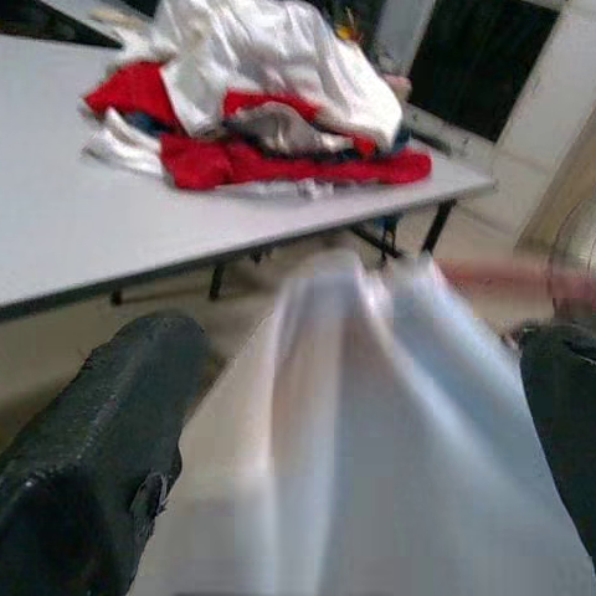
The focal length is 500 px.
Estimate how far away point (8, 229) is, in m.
0.402
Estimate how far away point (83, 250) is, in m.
0.407
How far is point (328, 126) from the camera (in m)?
0.727
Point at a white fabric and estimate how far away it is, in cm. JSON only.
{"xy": [268, 46], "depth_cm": 63.1}
